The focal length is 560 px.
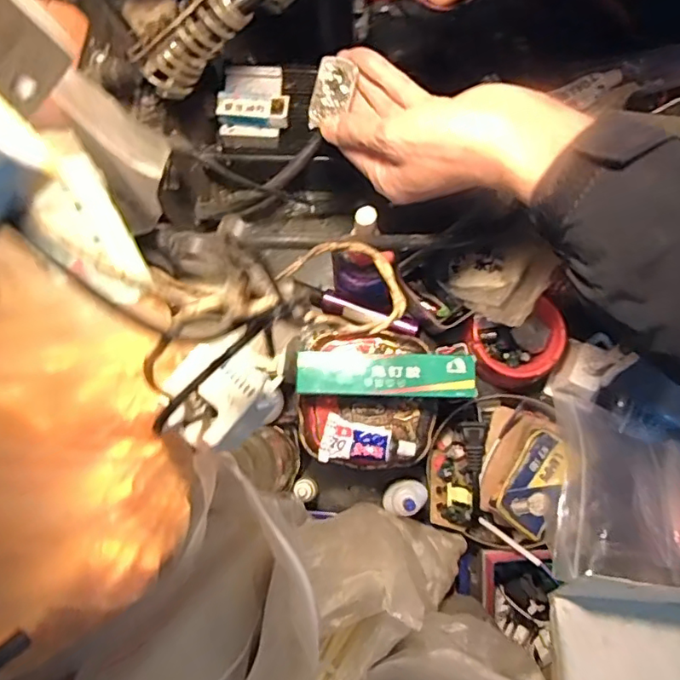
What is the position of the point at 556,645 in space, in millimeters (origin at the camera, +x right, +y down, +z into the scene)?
(147, 207, 381)

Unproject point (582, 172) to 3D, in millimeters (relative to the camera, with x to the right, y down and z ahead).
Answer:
(128, -89, 297)

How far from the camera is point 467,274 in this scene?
0.49 m

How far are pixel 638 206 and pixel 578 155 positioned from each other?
42 mm

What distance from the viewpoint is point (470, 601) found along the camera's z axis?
438mm

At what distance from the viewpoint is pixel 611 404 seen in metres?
0.49

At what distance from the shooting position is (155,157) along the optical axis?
0.27 m

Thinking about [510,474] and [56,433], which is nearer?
[56,433]

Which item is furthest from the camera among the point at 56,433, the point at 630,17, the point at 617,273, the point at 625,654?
the point at 630,17

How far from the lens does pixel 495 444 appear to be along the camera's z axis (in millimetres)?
486

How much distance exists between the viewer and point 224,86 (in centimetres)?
50.2

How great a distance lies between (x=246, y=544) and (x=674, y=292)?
0.29m

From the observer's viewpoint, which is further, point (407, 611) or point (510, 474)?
point (510, 474)

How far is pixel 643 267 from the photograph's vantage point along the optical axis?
0.29 meters

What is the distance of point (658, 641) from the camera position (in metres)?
0.40

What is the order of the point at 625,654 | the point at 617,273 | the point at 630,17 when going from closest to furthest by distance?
1. the point at 617,273
2. the point at 625,654
3. the point at 630,17

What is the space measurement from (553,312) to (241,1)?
35.0cm

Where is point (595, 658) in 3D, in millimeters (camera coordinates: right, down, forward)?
(175, 218, 384)

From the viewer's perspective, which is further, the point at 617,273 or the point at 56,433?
the point at 617,273

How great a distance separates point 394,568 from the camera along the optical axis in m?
0.31

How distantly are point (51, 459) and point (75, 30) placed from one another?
10.79 inches

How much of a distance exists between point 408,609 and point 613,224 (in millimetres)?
227

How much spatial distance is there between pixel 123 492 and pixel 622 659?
369 millimetres
